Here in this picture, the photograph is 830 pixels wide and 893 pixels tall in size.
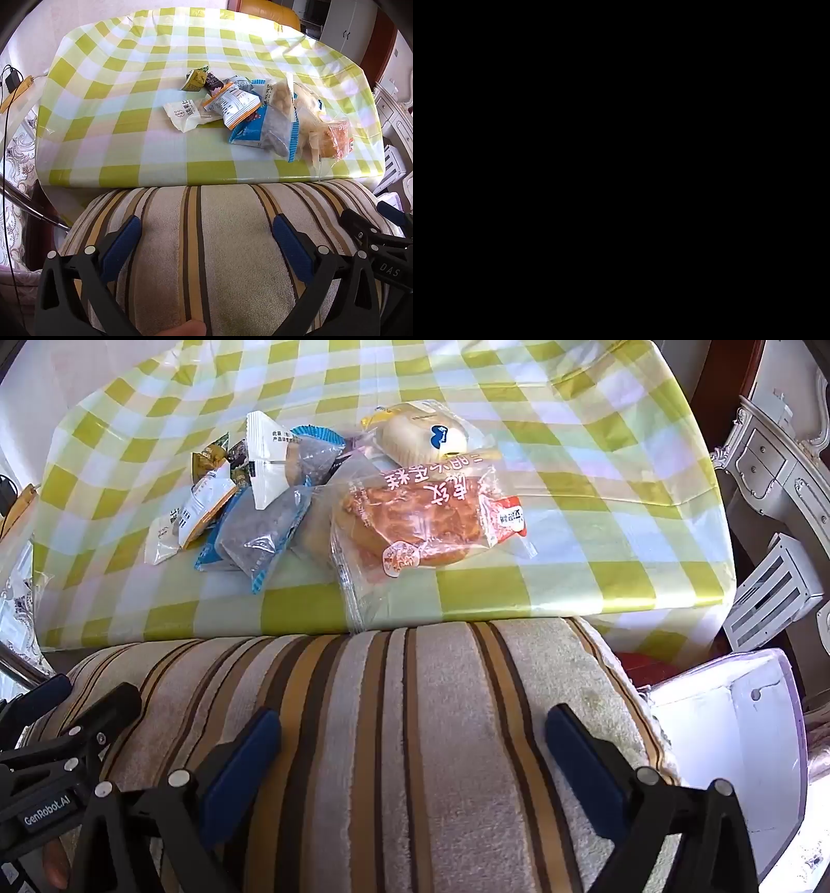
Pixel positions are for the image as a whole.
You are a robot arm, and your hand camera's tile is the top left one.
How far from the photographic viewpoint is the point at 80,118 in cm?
21.5

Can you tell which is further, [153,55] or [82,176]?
[153,55]

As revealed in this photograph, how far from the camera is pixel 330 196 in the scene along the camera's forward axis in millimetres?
140

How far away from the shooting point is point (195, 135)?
210mm

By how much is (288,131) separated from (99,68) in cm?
42.6

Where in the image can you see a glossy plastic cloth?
(129, 85)

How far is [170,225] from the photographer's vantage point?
0.116 meters

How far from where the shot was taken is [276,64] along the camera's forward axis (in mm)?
398

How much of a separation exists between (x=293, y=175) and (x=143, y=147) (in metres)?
0.202

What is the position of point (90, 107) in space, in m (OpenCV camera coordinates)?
(-0.229, -0.125, 0.231)

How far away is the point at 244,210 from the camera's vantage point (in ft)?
0.424

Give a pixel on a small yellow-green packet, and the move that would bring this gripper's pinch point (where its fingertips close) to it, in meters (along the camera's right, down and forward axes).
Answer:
(195, 81), offset (-0.020, -0.190, 0.111)

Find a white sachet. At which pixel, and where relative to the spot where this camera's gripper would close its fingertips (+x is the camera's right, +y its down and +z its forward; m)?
(185,115), offset (-0.030, -0.112, 0.076)

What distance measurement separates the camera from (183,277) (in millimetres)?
82

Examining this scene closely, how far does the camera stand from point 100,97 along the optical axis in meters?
0.249

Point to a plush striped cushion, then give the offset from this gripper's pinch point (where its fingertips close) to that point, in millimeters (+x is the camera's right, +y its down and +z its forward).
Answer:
(206, 245), offset (0, 16, -28)

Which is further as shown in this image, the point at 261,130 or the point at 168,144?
the point at 168,144

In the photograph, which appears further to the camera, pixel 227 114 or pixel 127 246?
pixel 227 114

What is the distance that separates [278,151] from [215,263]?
0.490 feet

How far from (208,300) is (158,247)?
2.00 inches

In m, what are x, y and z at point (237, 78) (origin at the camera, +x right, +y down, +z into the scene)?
(0.056, -0.174, 0.255)
